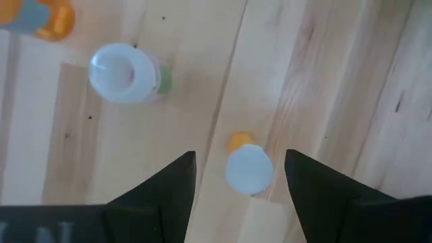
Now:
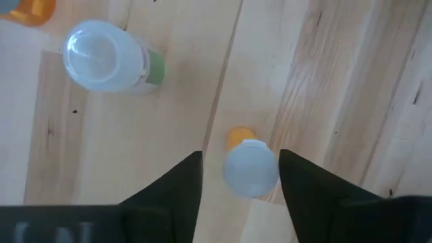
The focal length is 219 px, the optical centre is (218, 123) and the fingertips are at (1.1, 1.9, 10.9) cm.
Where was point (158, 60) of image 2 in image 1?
[167, 73]
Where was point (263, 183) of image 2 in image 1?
[260, 183]
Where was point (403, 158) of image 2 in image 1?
[385, 163]
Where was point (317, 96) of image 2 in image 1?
[309, 104]
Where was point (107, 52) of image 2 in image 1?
[127, 70]
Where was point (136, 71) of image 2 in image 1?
[149, 85]
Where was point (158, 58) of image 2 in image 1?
[167, 71]
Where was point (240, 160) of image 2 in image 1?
[239, 163]
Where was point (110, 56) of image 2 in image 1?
[129, 73]
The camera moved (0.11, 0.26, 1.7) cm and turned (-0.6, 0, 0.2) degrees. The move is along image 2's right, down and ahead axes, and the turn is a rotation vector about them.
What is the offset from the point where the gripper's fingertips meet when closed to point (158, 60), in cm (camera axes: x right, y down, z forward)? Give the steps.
In image 1: (167, 73)
Lens distortion: small
With the camera's turn undone = (167, 73) rotated by (0.6, 0, -0.2) degrees = (167, 71)
Shift in y = 71 - 60 = 11 px
Pixels from centre = 71 - 123 = -52 px
Depth = (focal length · move down - pixels from centre · move ahead) / shift = (219 · 0.26 - (-52) · 1.7) / 11 = (56.94 - (-88.4)) / 11 = 145.34 / 11 = 13.2 cm
Right of the camera = (x - centre x) · depth / focal length = (158 - 218) · 13.2 / 219 = -3.6 cm
Down from the camera = (y - centre y) · depth / focal length = (60 - 123) · 13.2 / 219 = -3.8 cm
From the fingertips = (right, down, depth) - fingertips = (-3.6, -3.8, 13.2) - (1.1, 1.9, 10.9) = (-4.7, -5.7, 2.3) cm
Between the fingers? no
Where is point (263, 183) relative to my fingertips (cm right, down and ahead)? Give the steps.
In image 1: (260, 183)
Lens distortion: small
With the camera's turn undone = (260, 183) rotated by (0.6, 0, -0.2) degrees = (260, 180)
Shift in x = 260 - 263 = -3 px, too small to triangulate
Depth by eye ≈ 10.1 cm
Right of the camera = (x - centre x) · depth / focal length = (263 - 218) · 10.1 / 219 = 2.1 cm
Down from the camera = (y - centre y) · depth / focal length = (183 - 123) · 10.1 / 219 = 2.8 cm
From the fingertips = (right, down, depth) - fingertips = (2.1, 2.8, 10.1) - (1.1, 1.9, 10.9) = (1.0, 0.9, -0.8) cm
Between the fingers? yes
